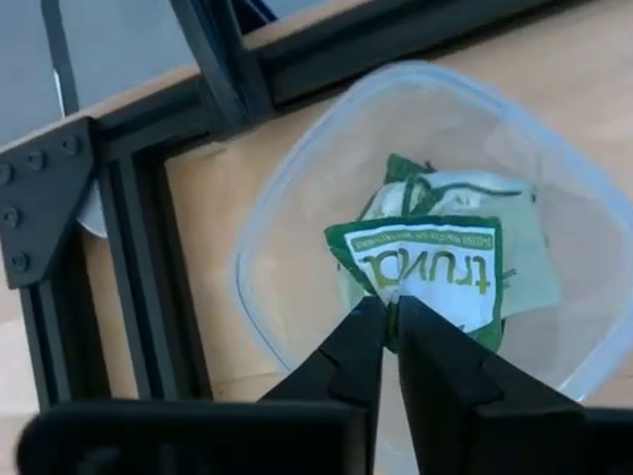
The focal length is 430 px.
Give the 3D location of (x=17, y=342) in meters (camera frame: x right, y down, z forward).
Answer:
(-0.151, 0.053, 0.220)

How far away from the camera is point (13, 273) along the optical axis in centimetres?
18.9

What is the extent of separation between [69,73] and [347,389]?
4.971ft

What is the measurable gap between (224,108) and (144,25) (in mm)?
1252

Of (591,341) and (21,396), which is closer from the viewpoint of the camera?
(591,341)

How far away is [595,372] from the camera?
132 mm

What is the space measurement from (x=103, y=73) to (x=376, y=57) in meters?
1.33

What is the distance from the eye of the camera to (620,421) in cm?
3.3

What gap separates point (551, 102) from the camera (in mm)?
138

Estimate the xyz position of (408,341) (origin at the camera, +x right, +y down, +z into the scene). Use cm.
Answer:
(1.8, 2.1, 8.4)

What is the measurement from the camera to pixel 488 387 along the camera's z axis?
0.197 feet

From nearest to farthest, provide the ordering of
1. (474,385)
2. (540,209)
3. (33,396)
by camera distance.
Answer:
(474,385), (540,209), (33,396)

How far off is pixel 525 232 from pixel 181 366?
135 millimetres

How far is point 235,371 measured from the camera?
177 mm

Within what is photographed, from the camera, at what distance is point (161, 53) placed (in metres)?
1.17

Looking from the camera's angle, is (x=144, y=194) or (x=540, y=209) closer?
(x=540, y=209)

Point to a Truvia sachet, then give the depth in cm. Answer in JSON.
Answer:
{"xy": [431, 271], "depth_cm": 11.1}

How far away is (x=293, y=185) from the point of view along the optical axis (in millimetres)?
168

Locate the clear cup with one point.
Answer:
(306, 198)
